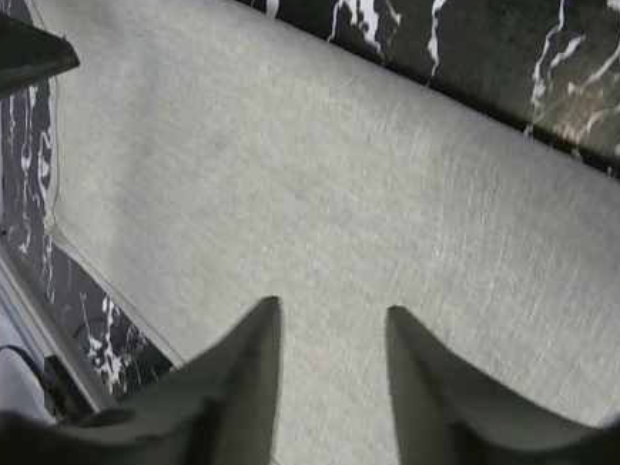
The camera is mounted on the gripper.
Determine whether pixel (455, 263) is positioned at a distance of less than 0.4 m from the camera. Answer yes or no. Yes
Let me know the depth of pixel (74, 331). Approximately 0.530 m.
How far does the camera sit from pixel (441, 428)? Around 0.070 m.
